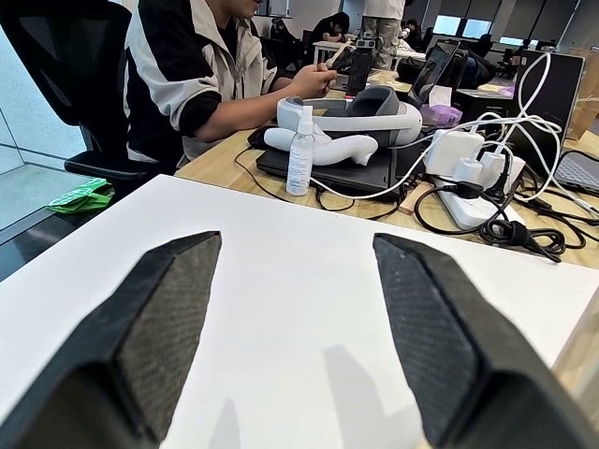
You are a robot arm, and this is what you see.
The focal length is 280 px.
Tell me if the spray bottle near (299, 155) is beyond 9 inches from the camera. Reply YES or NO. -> YES
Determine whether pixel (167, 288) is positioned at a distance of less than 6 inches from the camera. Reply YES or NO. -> YES
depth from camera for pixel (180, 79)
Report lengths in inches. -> about 26.6 inches
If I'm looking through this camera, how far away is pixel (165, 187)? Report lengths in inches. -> about 18.6 inches
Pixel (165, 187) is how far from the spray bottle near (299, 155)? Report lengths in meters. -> about 0.230 meters
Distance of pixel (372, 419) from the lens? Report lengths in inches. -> about 8.4 inches
